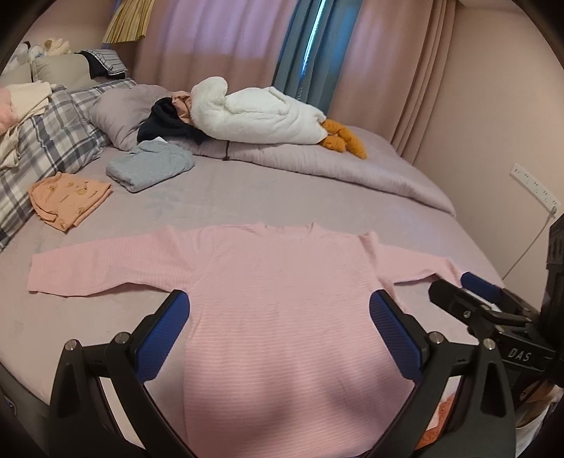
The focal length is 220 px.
(1) Which object lies further away from the lens, point (351,165) or point (342,143)?
Solution: Point (342,143).
(2) Which object lies further away from the lens, point (238,63) or point (224,393)?
Solution: Point (238,63).
(3) Which object lies further away from the lens, point (245,196) or point (276,103)?
Solution: Point (276,103).
(4) How far off is point (294,172) from whoever took this picture? No need to be exact.
Solution: 73cm.
(5) Between point (342,143) and point (276,103), how far is it? No need to be exact.
Solution: 37cm.
